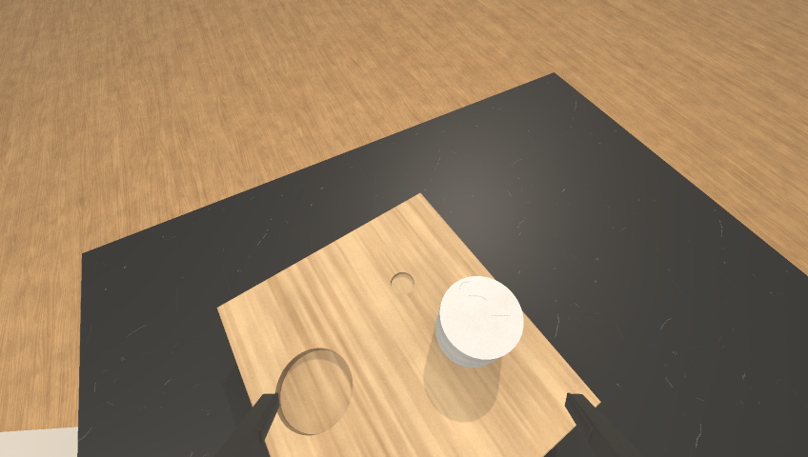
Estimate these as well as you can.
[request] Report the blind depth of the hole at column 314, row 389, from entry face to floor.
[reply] About 0.7 centimetres.
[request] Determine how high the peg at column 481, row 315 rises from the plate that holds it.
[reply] About 3.4 centimetres.
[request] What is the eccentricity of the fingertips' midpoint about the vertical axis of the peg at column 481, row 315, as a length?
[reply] About 4.3 centimetres.
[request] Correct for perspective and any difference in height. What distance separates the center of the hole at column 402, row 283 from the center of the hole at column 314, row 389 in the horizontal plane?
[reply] About 7.1 centimetres.
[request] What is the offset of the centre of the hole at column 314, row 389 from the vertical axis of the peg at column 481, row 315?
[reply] About 8.5 centimetres.
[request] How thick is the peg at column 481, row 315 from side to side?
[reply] About 3.7 centimetres.
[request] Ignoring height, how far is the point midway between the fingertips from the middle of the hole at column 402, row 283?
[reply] About 6.1 centimetres.
